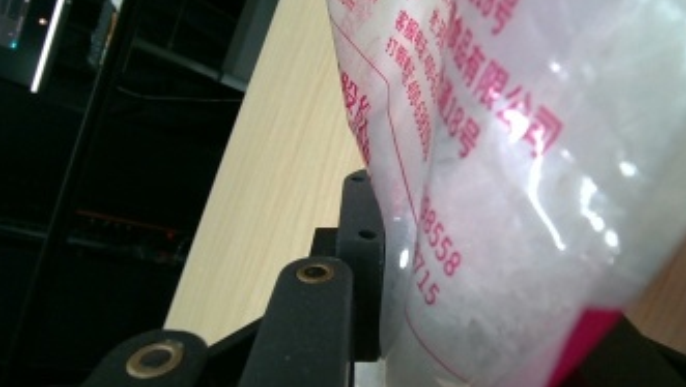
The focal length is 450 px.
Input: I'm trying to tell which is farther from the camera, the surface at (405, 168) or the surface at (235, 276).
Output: surface at (235, 276)
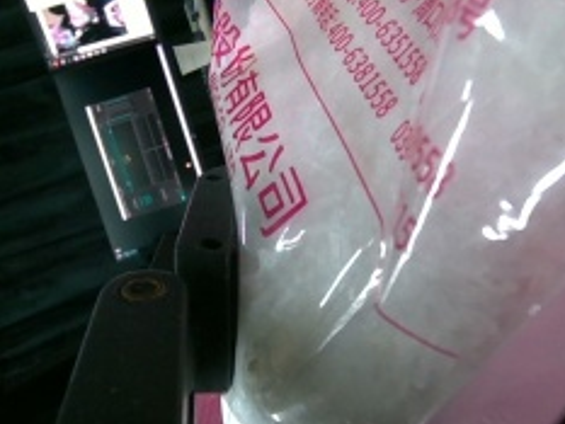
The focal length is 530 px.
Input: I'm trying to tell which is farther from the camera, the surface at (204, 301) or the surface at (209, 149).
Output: surface at (209, 149)
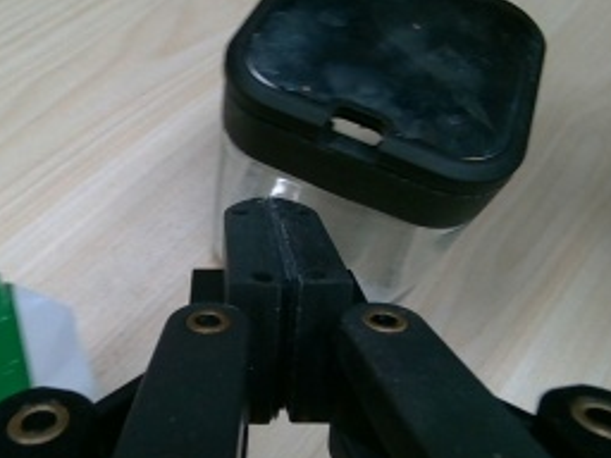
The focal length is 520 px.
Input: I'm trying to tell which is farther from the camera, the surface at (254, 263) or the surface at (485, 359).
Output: surface at (485, 359)
